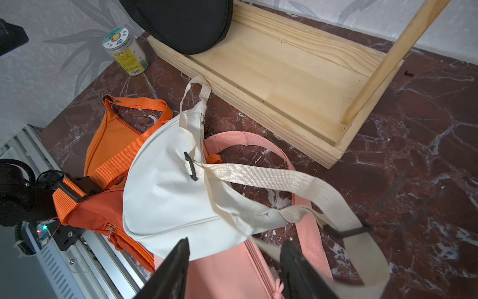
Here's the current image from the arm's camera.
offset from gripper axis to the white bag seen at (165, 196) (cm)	9.6 left, 6.9 down
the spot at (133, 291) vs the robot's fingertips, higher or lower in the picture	lower
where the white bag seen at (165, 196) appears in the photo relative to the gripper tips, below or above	above
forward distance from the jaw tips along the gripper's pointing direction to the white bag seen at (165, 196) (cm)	11.9
